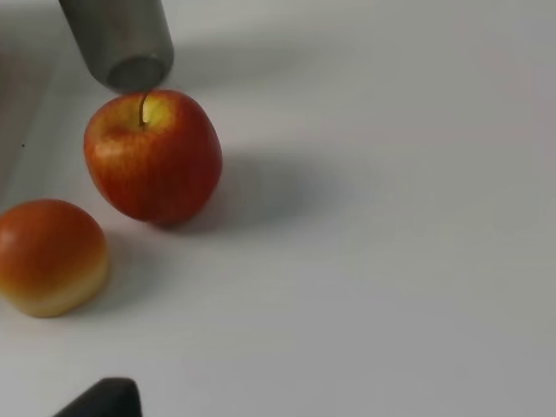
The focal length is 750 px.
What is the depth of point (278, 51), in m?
0.586
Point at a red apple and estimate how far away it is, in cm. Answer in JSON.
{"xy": [152, 156], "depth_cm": 42.8}
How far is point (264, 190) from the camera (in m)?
0.490
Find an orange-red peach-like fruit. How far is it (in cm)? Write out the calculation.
Location: (44, 255)
Edge pixels: (3, 214), (89, 300)
Span in pixels = √((89 - 3)² + (300 - 214)²) = 122 px
True span ≈ 6.6 cm
Distance from the camera = focal length × true span / span in pixels = 750 × 6.6 / 122 = 40.6 cm
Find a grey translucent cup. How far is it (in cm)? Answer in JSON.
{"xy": [111, 10], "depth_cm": 51.2}
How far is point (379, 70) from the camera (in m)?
0.570
